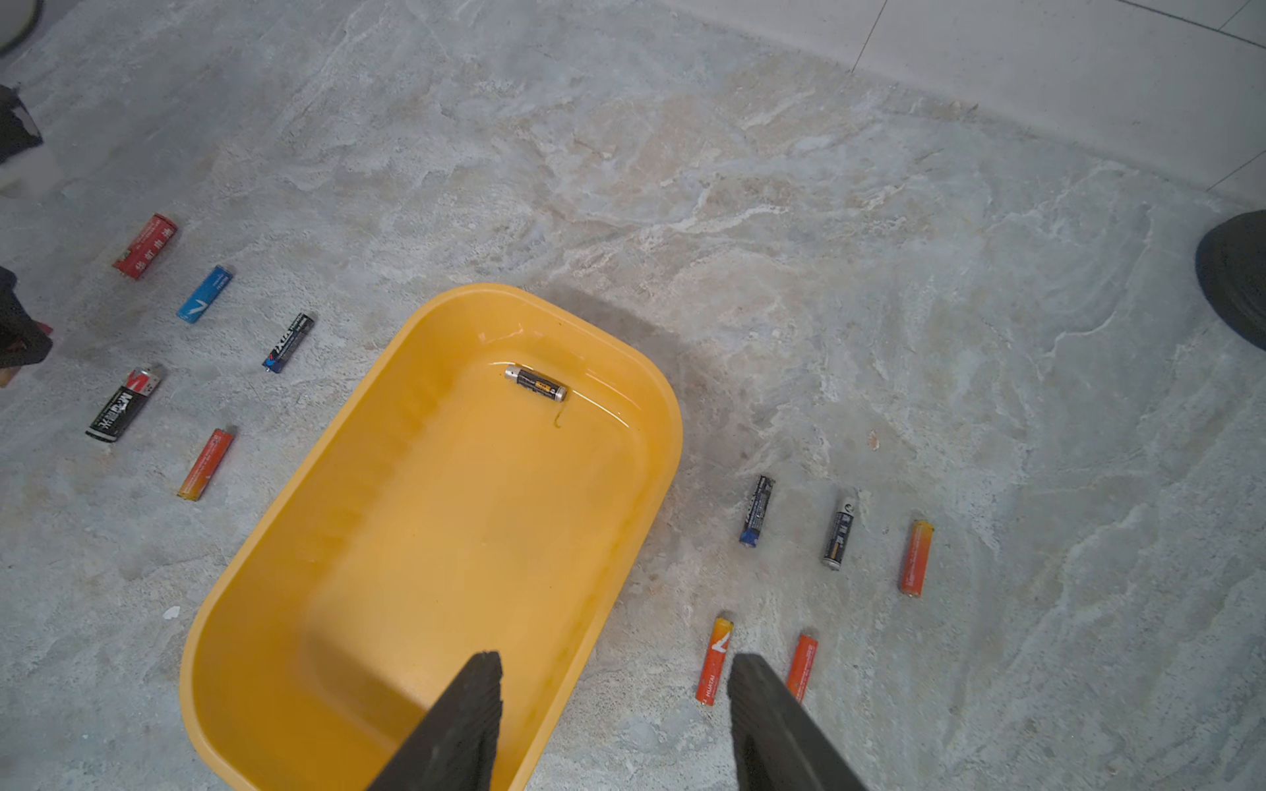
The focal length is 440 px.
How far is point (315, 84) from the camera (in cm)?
39.5
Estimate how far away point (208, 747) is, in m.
0.191
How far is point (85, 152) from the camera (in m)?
0.375
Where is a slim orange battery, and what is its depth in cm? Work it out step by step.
Pixel: (920, 534)
Edge pixels: (909, 595), (925, 520)
Apparent size = sqrt((925 - 909)**2 + (595 - 520)**2) = 77 px
Actual size ~ 4.4 cm
Distance from the camera = focal length * actual size / apparent size = 440 * 4.4 / 77 = 25.1 cm
